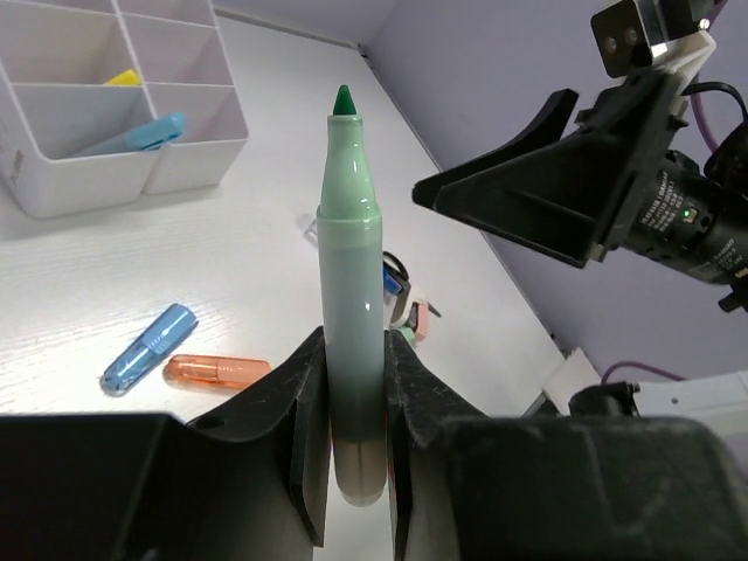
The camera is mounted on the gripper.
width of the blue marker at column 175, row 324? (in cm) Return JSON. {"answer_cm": 2.4}
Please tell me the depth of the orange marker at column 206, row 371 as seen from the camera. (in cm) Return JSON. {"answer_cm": 36.3}
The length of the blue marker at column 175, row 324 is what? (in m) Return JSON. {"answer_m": 0.085}
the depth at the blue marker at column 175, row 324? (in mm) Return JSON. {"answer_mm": 365}
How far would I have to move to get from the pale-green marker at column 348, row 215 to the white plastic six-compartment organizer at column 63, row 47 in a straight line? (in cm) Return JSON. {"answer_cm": 38.6}
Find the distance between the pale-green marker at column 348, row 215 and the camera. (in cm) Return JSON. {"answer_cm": 9.6}
